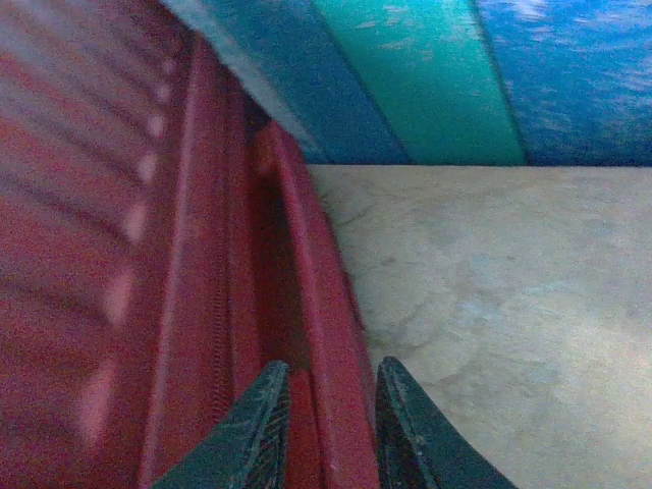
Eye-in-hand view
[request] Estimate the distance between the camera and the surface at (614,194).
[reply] 20.7 cm
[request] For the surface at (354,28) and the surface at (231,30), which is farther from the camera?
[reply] the surface at (231,30)
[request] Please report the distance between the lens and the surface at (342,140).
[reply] 34.6 cm
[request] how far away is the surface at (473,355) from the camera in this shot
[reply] 20.9 cm
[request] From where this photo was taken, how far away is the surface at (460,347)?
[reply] 21.5 cm
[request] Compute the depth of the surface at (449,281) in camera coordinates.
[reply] 23.9 cm
